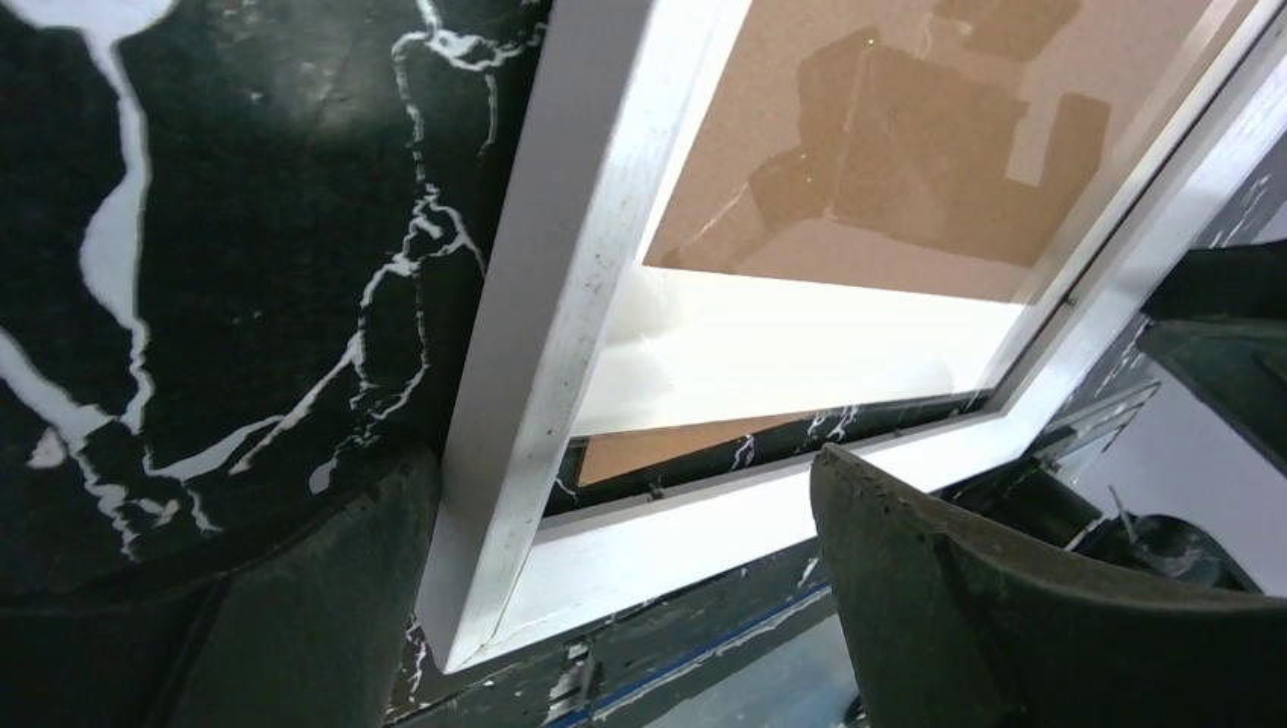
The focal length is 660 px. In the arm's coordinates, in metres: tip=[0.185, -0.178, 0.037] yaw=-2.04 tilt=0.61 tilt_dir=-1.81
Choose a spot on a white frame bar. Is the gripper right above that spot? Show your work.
White frame bar: pixel (528, 577)
Going straight down, the gripper lands at: (575, 396)
Gap right in the image ≈ -0.025 m
Gap up in the image ≈ -0.039 m
Image right, in the arm's axes = (cos(yaw), sin(yaw)) = (cos(-2.04), sin(-2.04)) = (-0.452, -0.892)
Image up, in the arm's axes = (-sin(yaw), cos(yaw)) = (0.892, -0.452)
Move = gap right × image right + gap up × image up = -0.025 × (-0.452, -0.892) + (-0.039) × (0.892, -0.452) = (-0.023, 0.040) m
New position = tip + move = (0.185, -0.178) + (-0.023, 0.040) = (0.162, -0.138) m
Length of the move = √((-0.023)² + 0.040²) = 0.046 m
Lined up (within 0.02 m)? 0.046 ≥ 0.02, so no
